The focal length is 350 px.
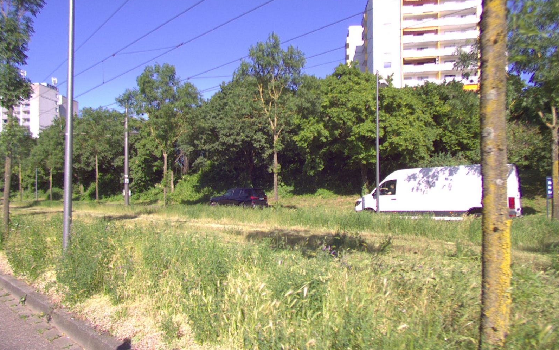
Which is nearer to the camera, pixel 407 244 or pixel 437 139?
pixel 407 244

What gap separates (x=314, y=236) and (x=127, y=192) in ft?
130

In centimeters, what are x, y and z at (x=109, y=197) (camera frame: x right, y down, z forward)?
(-2515, 320, 5008)

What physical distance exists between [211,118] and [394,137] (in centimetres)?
1562

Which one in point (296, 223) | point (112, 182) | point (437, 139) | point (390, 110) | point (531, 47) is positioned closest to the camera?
point (531, 47)

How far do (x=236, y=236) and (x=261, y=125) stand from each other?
22481mm

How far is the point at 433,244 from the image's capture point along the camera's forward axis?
825 cm

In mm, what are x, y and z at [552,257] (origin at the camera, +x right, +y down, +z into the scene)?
(4731, 1405, 6464)

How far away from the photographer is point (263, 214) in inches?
577

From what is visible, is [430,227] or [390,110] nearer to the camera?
[430,227]

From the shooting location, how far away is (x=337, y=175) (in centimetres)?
3456

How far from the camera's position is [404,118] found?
26729 mm

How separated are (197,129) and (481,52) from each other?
2430 centimetres

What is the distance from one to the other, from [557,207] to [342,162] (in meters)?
24.4

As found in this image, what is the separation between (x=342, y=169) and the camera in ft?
118

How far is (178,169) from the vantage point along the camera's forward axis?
5128 cm

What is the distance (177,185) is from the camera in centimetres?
4471

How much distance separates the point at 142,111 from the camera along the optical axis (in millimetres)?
23025

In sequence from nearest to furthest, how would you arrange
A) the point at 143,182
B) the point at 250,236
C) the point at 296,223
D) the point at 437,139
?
the point at 250,236, the point at 296,223, the point at 437,139, the point at 143,182

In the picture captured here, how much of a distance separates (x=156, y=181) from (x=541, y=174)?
46.6m

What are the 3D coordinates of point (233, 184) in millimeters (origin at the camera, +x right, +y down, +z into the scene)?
(-5252, 1061, 40026)

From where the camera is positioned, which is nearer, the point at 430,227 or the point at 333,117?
the point at 430,227

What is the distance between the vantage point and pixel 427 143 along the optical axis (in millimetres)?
27760
